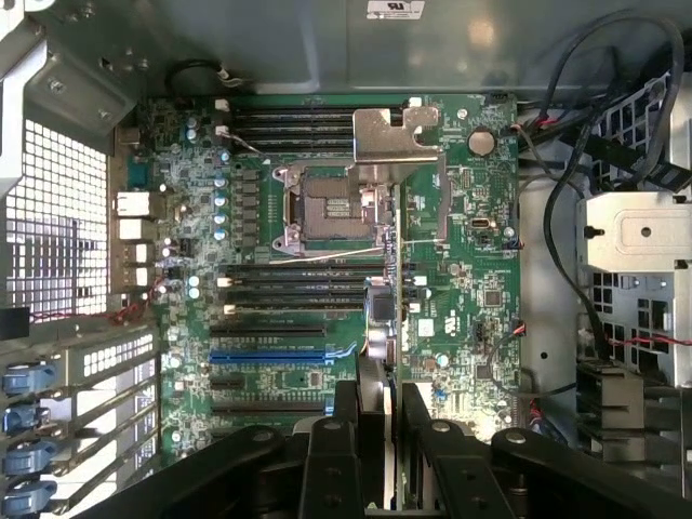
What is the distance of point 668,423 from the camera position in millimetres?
253

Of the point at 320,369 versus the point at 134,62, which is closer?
the point at 134,62

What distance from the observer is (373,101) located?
13.09 inches

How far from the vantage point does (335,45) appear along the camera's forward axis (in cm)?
26.8

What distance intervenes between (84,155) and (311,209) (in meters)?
0.157

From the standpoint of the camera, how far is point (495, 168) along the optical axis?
332mm

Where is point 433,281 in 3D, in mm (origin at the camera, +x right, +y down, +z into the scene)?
(68, 13, 332)

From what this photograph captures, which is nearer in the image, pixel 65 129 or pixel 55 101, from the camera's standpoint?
pixel 55 101

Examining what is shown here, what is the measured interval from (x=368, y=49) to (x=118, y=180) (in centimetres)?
20.1

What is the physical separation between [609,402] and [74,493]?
314 millimetres

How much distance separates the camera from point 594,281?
0.334 m

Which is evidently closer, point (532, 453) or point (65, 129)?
point (532, 453)

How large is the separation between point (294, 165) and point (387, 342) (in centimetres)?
22.4

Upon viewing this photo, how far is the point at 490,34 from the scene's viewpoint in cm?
25.2

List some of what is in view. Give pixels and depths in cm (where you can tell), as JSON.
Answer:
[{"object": "gpu", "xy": [394, 270]}, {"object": "socket", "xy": [324, 207], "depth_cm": 33.2}]

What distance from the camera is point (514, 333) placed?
314 mm

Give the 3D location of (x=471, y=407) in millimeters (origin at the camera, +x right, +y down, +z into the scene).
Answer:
(99, 111, 331)

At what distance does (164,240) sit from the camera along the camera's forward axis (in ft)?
1.083
